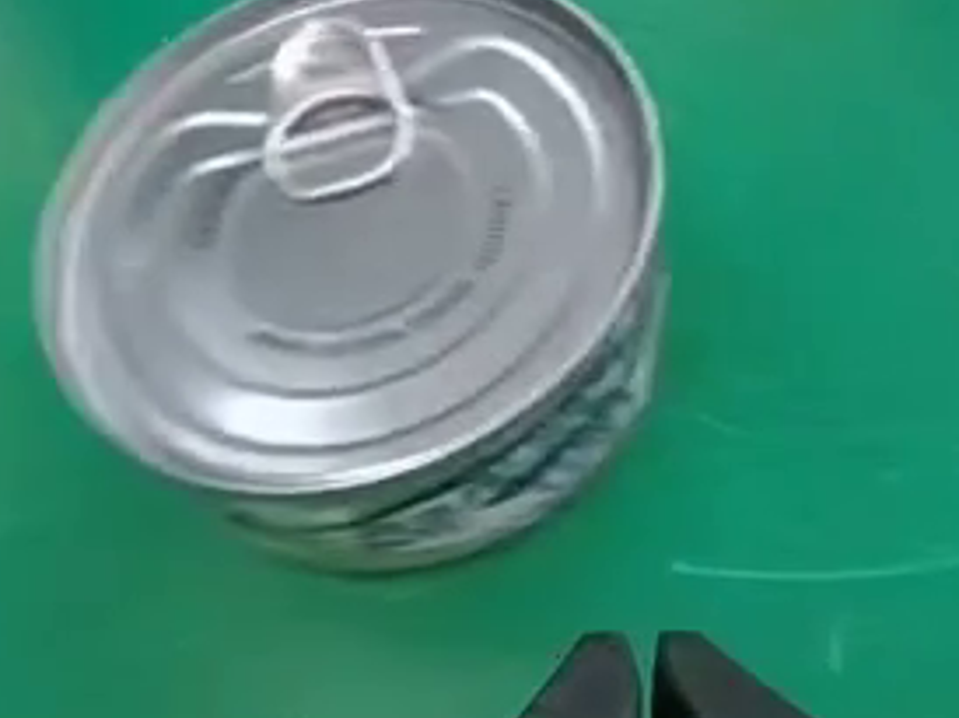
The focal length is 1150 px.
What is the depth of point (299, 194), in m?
0.153
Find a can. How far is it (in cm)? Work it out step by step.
Location: (358, 243)
Edges: (38, 275), (658, 259)
Size in the image = √((658 - 38)² + (275 - 259)²) = 620 px
Actual size ≈ 8.3 cm
Distance from the camera = focal length · actual size / size in the image = 1150 · 8.3 / 620 = 15.4 cm
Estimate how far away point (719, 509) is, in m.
0.163
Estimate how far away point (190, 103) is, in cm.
16.2
